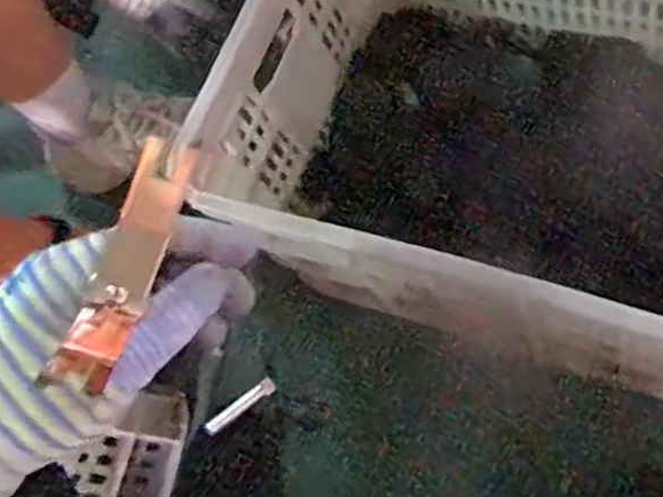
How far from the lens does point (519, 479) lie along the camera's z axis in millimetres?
741

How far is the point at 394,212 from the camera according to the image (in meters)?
0.854

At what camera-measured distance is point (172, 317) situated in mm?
326

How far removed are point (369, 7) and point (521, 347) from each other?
1.288 ft

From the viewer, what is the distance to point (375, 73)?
83.4 cm

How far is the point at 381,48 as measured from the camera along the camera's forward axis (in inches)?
32.53

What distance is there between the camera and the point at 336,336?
2.787 feet

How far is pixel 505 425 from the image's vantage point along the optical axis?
0.758 meters

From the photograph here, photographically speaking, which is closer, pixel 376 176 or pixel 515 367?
pixel 515 367

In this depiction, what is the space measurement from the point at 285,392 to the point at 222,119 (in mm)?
321

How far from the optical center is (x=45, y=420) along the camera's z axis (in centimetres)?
32.1

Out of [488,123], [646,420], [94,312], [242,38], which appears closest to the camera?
[94,312]

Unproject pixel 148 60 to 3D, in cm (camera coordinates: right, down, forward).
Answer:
(-21.5, -22.8, 93.0)

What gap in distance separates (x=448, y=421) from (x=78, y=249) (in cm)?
52.9

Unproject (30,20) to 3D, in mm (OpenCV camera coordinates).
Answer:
(-340, -265, 904)

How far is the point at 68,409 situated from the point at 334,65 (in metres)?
0.573

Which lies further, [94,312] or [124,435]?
[124,435]

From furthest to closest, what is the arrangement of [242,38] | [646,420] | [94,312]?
[646,420], [242,38], [94,312]

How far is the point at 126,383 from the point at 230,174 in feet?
1.350

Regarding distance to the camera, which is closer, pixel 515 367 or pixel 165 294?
pixel 165 294

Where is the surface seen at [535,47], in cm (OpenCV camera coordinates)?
(22.8, -22.4, 81.0)

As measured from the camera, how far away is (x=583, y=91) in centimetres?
81.4

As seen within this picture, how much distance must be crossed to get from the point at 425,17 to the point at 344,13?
0.093 metres
